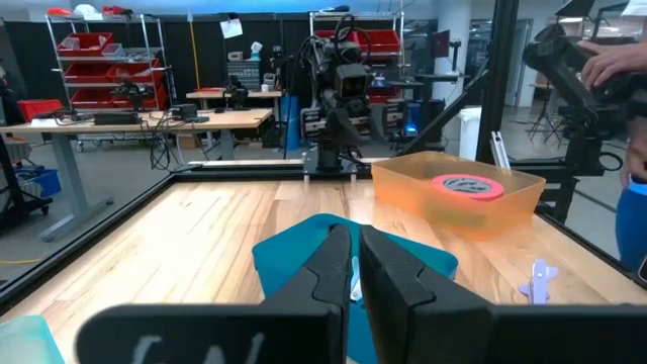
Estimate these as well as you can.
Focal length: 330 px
The end effector reaches the teal bin at (x=284, y=252) with its fingertips after moving 5.9 cm to the left, 14.5 cm down and 23.1 cm forward.
